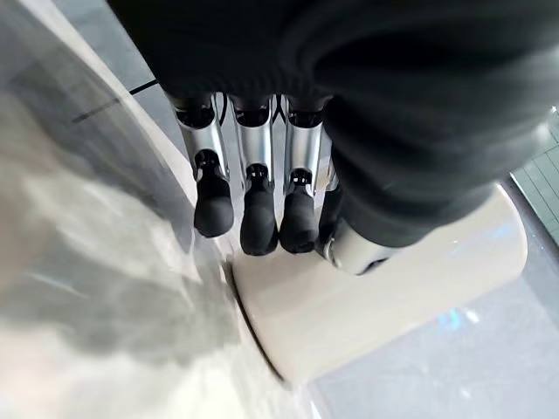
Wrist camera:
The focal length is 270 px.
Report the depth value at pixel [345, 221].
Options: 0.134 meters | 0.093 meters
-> 0.093 meters
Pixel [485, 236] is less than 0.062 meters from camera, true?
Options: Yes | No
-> No
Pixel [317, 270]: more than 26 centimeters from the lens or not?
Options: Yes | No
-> No
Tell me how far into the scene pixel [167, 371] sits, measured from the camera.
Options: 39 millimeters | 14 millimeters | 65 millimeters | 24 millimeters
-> 65 millimeters
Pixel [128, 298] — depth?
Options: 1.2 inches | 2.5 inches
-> 2.5 inches
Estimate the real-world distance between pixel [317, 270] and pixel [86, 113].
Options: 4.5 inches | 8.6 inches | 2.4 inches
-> 4.5 inches
